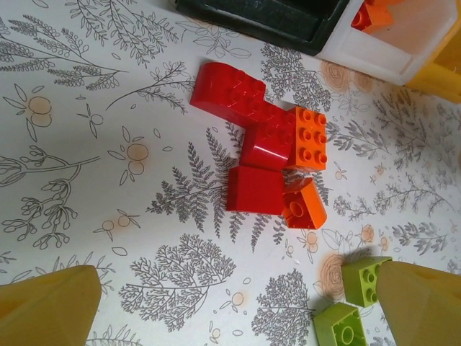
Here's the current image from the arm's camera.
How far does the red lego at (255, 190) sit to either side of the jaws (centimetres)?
right 1.3

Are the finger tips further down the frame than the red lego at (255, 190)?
yes

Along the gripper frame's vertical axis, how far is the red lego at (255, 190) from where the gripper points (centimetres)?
down 2.5

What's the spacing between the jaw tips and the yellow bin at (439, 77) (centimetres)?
32.7

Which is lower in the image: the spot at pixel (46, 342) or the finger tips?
the spot at pixel (46, 342)

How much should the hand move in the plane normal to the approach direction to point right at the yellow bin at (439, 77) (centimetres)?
right 21.8, up 3.5

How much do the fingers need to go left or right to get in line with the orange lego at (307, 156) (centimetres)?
right 5.6

